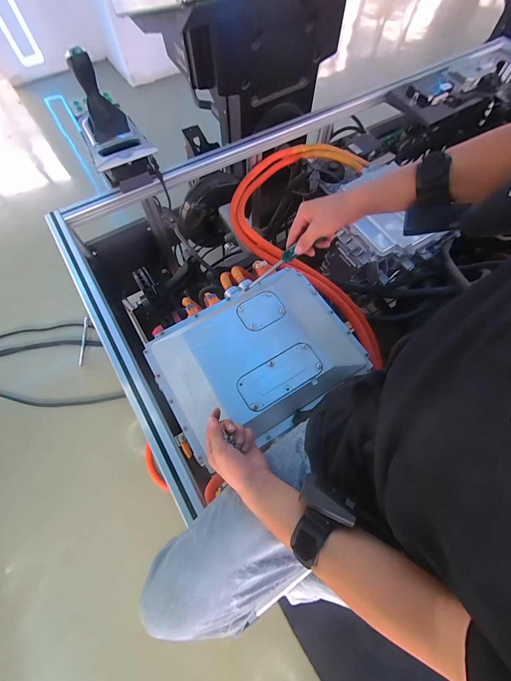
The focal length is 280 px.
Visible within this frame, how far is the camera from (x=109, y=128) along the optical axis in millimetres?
702

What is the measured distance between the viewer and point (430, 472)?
0.252 metres

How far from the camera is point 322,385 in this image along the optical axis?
1.831ft

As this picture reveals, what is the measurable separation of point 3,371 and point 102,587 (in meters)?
1.219

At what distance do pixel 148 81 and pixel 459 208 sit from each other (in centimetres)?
250.3

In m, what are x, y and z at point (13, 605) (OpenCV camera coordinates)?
(-1.090, 1.191, 1.282)

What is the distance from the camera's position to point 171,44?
2.939 ft

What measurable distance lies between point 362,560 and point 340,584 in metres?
0.035

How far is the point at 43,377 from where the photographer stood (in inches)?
48.37

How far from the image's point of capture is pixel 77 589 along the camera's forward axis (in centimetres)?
143.9

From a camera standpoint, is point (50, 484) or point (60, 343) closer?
point (60, 343)

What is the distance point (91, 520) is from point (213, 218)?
1.690 m

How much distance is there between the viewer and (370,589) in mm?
300

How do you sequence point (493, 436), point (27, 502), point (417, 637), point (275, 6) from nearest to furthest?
1. point (493, 436)
2. point (417, 637)
3. point (275, 6)
4. point (27, 502)

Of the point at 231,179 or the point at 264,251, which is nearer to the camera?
the point at 264,251

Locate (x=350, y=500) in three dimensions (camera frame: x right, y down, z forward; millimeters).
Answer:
(117, 196, 349)

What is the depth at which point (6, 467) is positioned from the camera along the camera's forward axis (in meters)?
1.413

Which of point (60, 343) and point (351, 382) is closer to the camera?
point (351, 382)

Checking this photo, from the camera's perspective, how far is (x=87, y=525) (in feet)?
5.041

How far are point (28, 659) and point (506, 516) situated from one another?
6.597 feet

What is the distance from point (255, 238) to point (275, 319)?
11.70 inches

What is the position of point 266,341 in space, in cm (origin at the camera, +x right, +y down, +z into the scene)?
(2.2, 0.1, 58.4)

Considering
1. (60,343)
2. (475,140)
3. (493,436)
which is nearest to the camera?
(493,436)
